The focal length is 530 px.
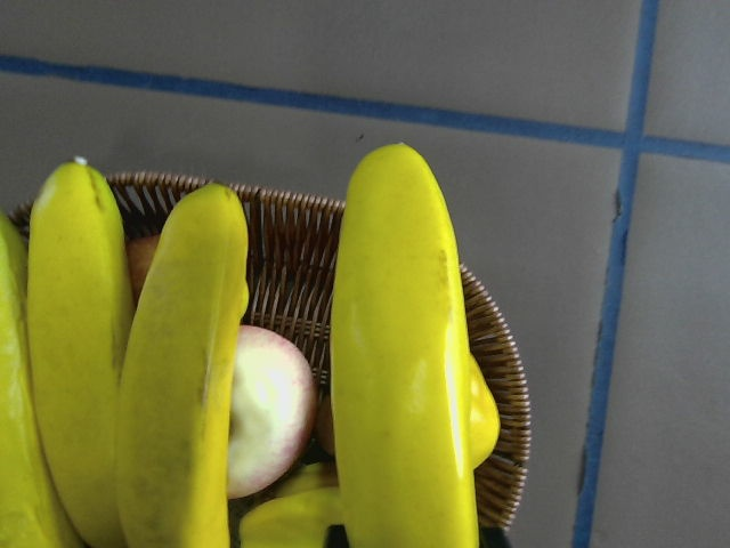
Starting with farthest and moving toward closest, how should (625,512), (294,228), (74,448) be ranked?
(625,512) → (294,228) → (74,448)

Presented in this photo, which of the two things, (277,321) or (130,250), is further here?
(277,321)

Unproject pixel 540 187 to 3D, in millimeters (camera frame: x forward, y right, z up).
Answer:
(310, 102, 50)

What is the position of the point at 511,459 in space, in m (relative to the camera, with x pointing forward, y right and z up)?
(0.266, 0.073, -0.095)

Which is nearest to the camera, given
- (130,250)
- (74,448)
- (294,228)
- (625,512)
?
(74,448)

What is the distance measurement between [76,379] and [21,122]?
19.3 centimetres

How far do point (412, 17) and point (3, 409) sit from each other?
28.6cm

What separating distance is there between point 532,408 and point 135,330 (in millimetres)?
219

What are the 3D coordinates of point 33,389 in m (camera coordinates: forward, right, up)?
(0.208, -0.132, -0.047)

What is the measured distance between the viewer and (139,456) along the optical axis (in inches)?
7.78

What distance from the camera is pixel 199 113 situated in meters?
0.313

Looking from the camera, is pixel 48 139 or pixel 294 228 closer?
pixel 294 228

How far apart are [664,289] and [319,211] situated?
0.207 m

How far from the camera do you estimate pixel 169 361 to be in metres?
0.202

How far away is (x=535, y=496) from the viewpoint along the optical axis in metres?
0.305

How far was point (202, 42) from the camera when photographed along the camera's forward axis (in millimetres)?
314

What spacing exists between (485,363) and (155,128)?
0.233 metres

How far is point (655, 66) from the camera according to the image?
31.1cm

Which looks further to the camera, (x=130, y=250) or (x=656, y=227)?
(x=656, y=227)

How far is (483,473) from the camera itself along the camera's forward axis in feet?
0.900

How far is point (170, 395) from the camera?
0.199 metres

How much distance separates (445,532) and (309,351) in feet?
0.597

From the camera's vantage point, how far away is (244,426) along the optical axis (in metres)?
0.230
